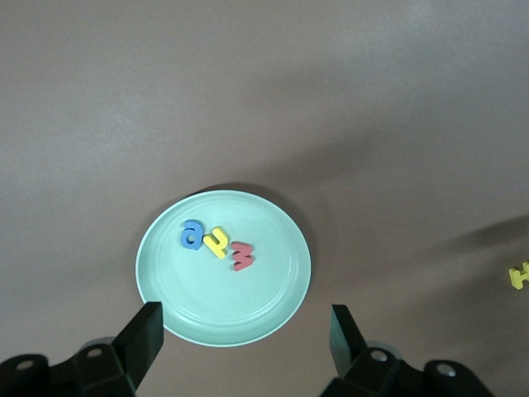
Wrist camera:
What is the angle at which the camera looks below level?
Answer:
74 degrees.
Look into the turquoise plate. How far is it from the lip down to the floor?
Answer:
0.8 in.
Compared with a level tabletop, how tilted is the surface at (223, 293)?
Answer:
3 degrees.
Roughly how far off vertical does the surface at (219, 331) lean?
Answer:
56 degrees.
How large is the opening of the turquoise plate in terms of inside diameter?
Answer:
7.5 in.
